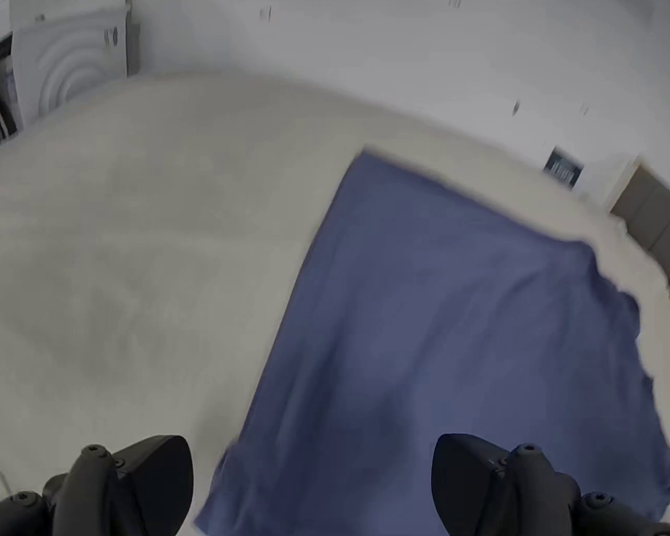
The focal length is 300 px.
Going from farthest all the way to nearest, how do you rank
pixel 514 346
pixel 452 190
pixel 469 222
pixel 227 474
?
pixel 452 190 > pixel 469 222 > pixel 514 346 > pixel 227 474

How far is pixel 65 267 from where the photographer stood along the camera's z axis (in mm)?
208

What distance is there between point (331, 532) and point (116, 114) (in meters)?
0.81

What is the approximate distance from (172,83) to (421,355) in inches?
39.45

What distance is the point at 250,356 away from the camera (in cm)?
19.9

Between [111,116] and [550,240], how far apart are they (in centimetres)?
92.0

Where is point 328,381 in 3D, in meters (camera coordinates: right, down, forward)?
(-0.004, 0.081, 0.201)

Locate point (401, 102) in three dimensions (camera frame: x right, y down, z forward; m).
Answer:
(0.256, -0.626, 0.996)

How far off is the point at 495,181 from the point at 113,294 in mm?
706

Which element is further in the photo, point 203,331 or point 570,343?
point 570,343

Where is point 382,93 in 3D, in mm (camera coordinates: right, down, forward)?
(184, -656, 987)

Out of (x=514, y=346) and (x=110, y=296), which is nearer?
(x=110, y=296)

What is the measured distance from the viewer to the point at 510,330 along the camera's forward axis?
27.7 cm

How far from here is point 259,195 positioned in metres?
0.34

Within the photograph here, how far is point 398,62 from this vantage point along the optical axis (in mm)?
899

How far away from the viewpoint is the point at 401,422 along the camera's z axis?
19.2 centimetres

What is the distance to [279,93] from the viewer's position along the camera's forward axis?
2.407 ft

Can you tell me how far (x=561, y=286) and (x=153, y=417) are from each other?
506 millimetres

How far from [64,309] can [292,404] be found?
0.21m

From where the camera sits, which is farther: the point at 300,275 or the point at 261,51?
the point at 261,51

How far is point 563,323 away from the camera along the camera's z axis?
1.003ft

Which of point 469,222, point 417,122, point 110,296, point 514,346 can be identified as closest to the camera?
point 110,296

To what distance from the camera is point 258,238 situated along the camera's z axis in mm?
285
